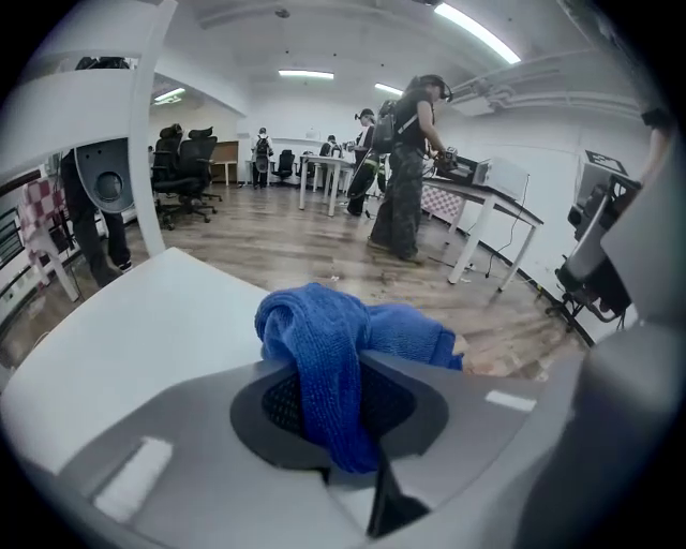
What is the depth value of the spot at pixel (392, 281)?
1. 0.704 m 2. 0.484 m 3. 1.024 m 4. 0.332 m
3
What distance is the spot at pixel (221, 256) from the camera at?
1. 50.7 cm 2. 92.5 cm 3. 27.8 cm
2
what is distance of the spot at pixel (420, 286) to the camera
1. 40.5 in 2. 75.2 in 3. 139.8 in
1
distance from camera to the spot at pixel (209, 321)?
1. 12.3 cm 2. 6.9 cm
1
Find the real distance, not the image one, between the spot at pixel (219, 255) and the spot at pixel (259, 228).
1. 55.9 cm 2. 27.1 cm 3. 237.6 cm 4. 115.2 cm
1
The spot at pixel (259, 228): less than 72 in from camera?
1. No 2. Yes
2
